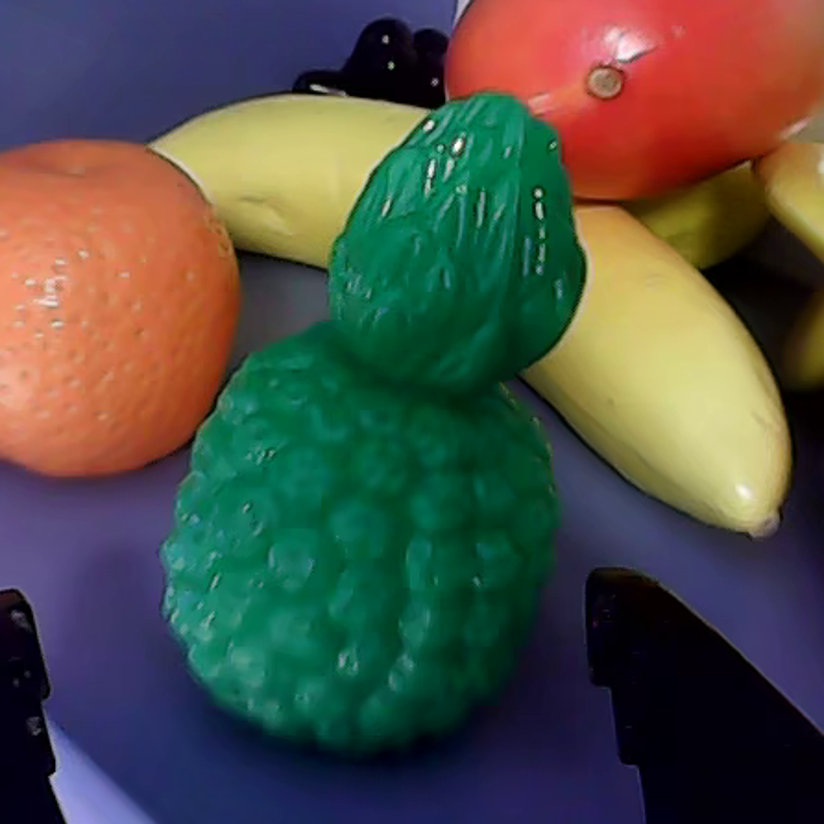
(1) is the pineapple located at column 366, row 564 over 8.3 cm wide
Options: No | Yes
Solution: No
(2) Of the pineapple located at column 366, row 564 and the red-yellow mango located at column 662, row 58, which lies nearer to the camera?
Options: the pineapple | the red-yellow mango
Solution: the pineapple
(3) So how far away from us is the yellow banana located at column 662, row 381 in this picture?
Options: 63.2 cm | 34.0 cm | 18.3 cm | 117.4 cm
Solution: 18.3 cm
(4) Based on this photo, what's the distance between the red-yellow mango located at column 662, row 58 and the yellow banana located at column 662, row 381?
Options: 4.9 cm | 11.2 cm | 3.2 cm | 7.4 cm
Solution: 4.9 cm
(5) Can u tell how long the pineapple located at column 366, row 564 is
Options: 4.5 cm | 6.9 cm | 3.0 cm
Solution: 6.9 cm
